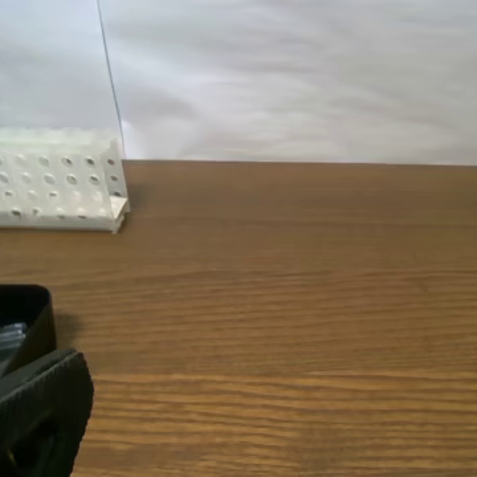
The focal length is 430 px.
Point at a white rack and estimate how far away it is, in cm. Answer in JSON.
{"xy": [11, 178], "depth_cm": 42.5}
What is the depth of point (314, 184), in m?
0.567
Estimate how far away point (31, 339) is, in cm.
27.5
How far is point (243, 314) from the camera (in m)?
0.358
